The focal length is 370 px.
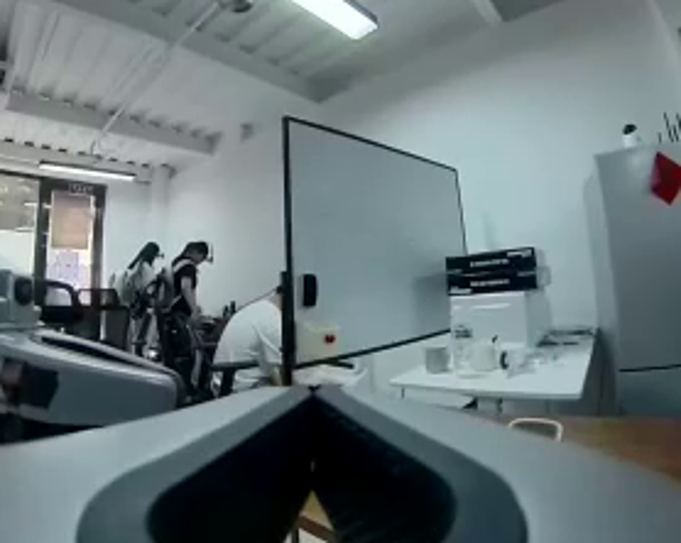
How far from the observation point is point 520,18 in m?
1.95

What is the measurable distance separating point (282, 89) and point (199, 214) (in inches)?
84.59

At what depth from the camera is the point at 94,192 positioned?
4.49 m

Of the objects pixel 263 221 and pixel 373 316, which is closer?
pixel 373 316

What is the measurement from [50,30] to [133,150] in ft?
7.92

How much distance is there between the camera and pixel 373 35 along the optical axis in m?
2.41

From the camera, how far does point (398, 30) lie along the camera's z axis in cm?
236.1

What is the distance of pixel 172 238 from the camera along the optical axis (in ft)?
15.49

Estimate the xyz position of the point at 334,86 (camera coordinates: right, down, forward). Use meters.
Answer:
(-0.041, -1.634, 2.998)

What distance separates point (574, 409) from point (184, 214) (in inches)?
177.96

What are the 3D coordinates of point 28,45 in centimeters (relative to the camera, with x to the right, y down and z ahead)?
(-246.5, -168.3, 196.8)

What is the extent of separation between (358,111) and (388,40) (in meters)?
0.62

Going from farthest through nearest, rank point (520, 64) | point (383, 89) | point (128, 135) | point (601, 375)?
point (128, 135) → point (383, 89) → point (520, 64) → point (601, 375)

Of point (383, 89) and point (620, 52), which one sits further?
point (383, 89)

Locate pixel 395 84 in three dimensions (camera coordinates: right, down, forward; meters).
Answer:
(0.445, -1.434, 2.599)

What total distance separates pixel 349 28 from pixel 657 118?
1766mm

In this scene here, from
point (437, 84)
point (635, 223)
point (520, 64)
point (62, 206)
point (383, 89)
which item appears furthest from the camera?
point (62, 206)

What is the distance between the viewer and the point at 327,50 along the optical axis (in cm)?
258.8

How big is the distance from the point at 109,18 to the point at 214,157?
2481 mm

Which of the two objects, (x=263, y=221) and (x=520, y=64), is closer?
(x=520, y=64)

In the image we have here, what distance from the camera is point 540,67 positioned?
1.91m

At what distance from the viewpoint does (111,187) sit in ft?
14.65

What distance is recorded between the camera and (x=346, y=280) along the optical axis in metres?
1.39
